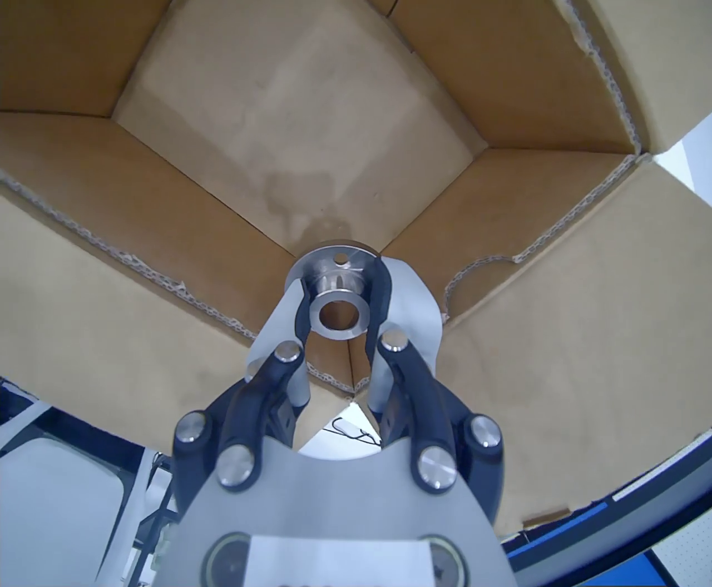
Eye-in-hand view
Okay, how far behind the point at (583,461) does the point at (341,186) sit? (in centimetres) Leave out the unit.
Answer:
13.7
Okay, how far behind the point at (384,354) does the point at (152,338) sit? (in centimetres) Leave out the unit.
Answer:
6.8
Okay, how far behind the point at (356,285) does the point at (228,252) sit? (in centimetres) Leave out the unit.
Answer:
9.9
Q: distance between the point at (384,354) and the point at (583,461)? (in centimetres) Leave out the unit.
Answer:
15.3
Say the depth of the point at (556,220). (in centimetres) Leave out the unit.
Answer:
14.6
What's the spatial distance between the point at (228,252) and the point at (356,285)? (in centimetres) Leave out the unit.
Answer:
14.4
